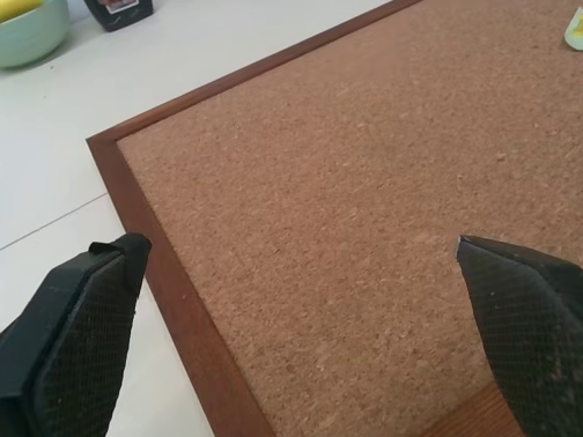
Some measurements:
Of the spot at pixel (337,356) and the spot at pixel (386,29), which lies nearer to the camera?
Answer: the spot at pixel (337,356)
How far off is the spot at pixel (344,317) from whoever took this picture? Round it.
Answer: 18 cm
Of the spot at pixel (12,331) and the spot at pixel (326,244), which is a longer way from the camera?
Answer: the spot at pixel (326,244)
